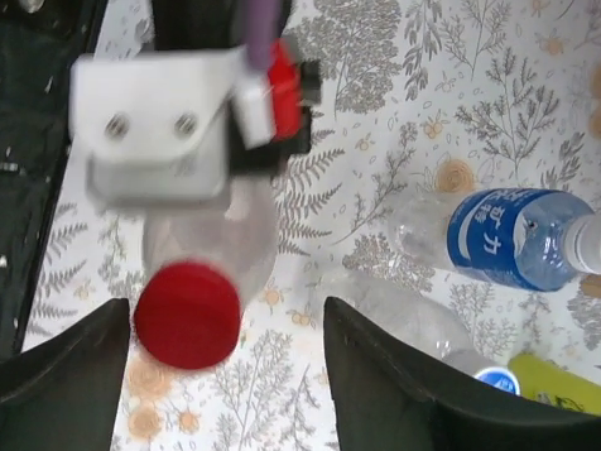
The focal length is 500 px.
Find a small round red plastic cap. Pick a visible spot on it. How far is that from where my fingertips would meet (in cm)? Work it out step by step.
Where the fingertips would meet: at (225, 309), depth: about 14.9 cm
Small round red plastic cap: at (188, 306), depth: about 14.1 cm
Ahead = object depth - fingertip depth = 14.1 - 14.9 = -0.8 cm
Right of the fingertips: about -1.0 cm
Down from the fingertips: about -0.2 cm
Distance = sqrt(ahead^2 + right^2 + down^2) = sqrt((-0.8)^2 + (-1.0)^2 + (-0.2)^2) = 1.3 cm
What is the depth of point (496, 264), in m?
0.305
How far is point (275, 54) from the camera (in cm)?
11.7
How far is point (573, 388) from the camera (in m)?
0.408
